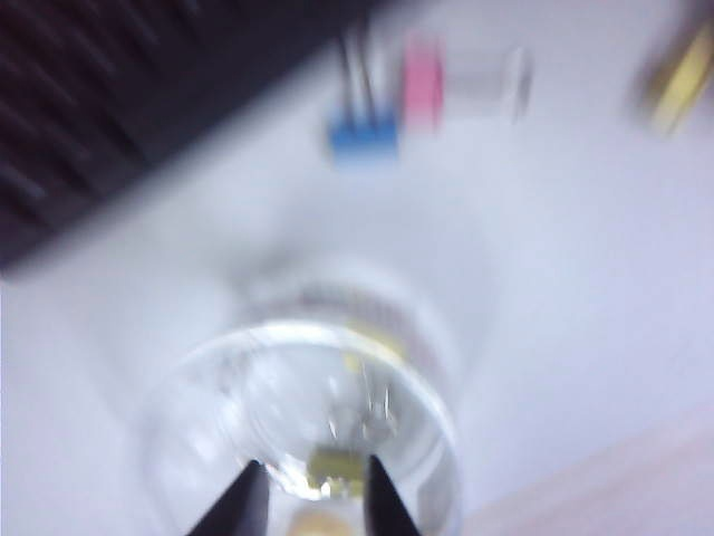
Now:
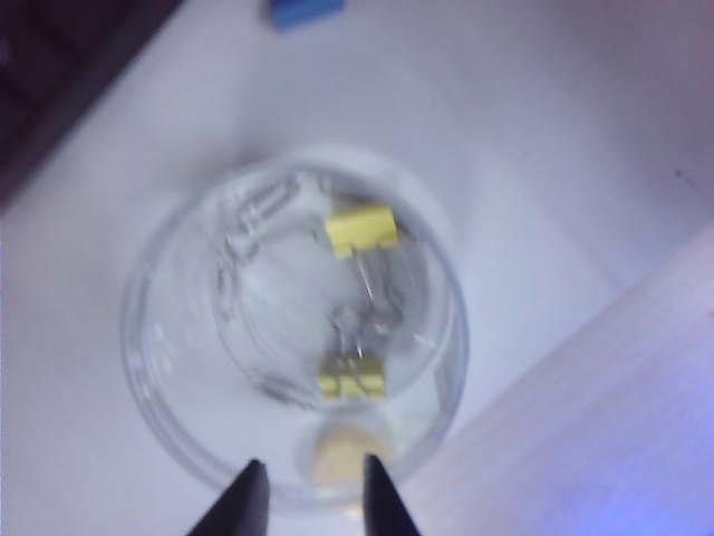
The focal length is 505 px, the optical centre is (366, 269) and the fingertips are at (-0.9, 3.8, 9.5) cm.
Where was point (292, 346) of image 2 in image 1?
[285, 433]
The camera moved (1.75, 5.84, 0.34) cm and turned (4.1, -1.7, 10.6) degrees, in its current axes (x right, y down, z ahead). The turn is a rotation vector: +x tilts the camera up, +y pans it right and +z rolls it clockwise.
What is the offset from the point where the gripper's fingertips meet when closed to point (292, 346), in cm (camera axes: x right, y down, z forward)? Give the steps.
Same point in image 1: (285, 433)
Lens distortion: small
With the camera's turn undone = (285, 433) rotated by (-4.1, 1.7, -10.6) degrees = (334, 484)
Parallax in y = 484 - 346 = 138 px
Pixels from centre = 484 - 269 = 215 px
Depth = (focal length × move down - pixels from centre × move ahead) / parallax = (505 × 5.84 - 215 × 0.34) / 138 = (2949.2 - 73.1) / 138 = 2876.1 / 138 = 20.8 cm
Right of the camera = (x - centre x) × depth / focal length = (292 - 366) × 20.8 / 505 = -3.0 cm
Down from the camera = (y - centre y) × depth / focal length = (346 - 269) × 20.8 / 505 = 3.2 cm
From the fingertips = (right, down, depth) - fingertips = (-3.0, 3.2, 20.8) - (-0.9, 3.8, 9.5) = (-2.1, -0.6, 11.3) cm
Between the fingers? no
